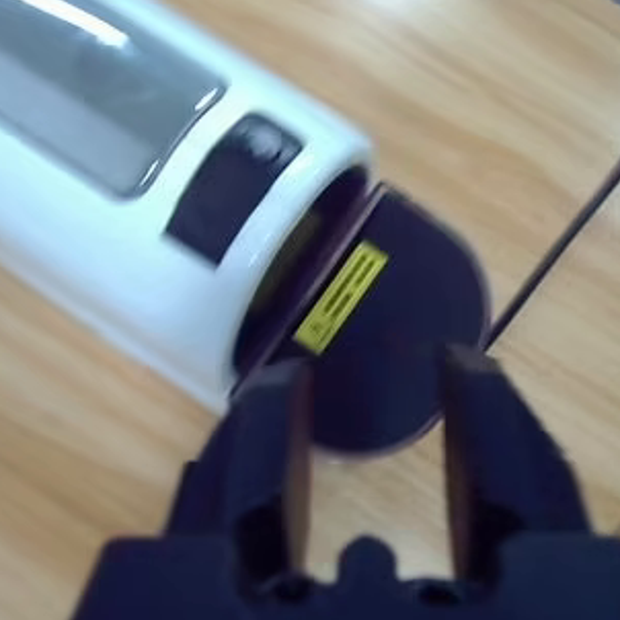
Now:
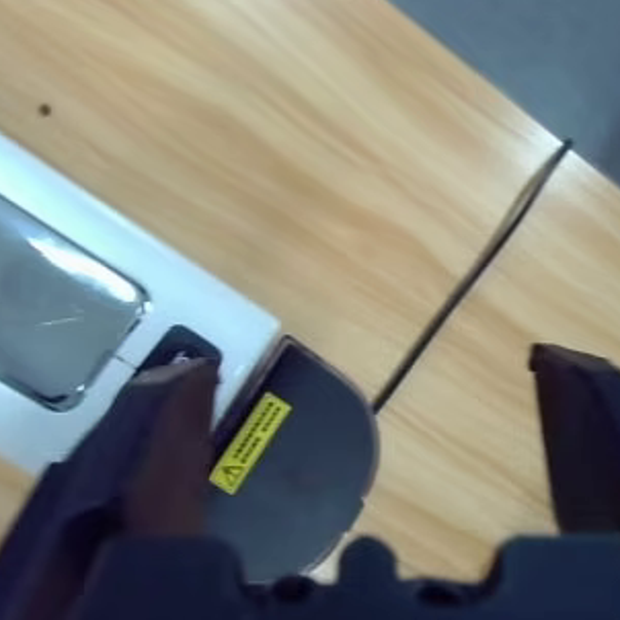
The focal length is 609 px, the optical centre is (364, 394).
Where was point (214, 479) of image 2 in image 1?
[299, 337]
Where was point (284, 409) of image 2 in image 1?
[380, 261]
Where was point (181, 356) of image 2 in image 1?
[258, 141]
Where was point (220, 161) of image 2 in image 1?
[323, 92]
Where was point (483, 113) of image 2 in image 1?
[606, 31]
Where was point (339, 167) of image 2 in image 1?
[447, 93]
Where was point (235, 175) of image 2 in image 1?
[338, 106]
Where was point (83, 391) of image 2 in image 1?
[151, 178]
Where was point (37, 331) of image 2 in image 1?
[107, 116]
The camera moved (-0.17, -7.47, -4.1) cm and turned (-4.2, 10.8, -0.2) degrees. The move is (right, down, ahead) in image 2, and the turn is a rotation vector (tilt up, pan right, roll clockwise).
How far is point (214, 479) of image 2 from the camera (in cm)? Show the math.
In image 1: (299, 337)
Lens distortion: small
With the camera's turn undone = (299, 337) rotated by (4.2, -10.8, 0.2) degrees = (178, 288)
Parallax in y = 288 − 479 = -191 px
Pixels from centre = 288 − 394 = -106 px
Depth = (focal length × move down − pixels from centre × move ahead) ÷ parallax = (609 × (-7.47) − (-106) × (-4.1)) ÷ (-191) = (-4549.23 − 434.6) ÷ (-191) = -4983.83 ÷ (-191) = 26.1 cm
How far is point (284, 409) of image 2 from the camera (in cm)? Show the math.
In image 1: (380, 261)
Lens distortion: small
With the camera's turn undone = (380, 261) rotated by (4.2, -10.8, 0.2) degrees = (264, 211)
Parallax in y = 211 − 409 = -198 px
Pixels from centre = 211 − 394 = -183 px
Depth = (focal length × move down − pixels from centre × move ahead) ÷ parallax = (609 × (-7.47) − (-183) × (-4.1)) ÷ (-198) = (-4549.23 − 750.3) ÷ (-198) = -5299.53 ÷ (-198) = 26.8 cm
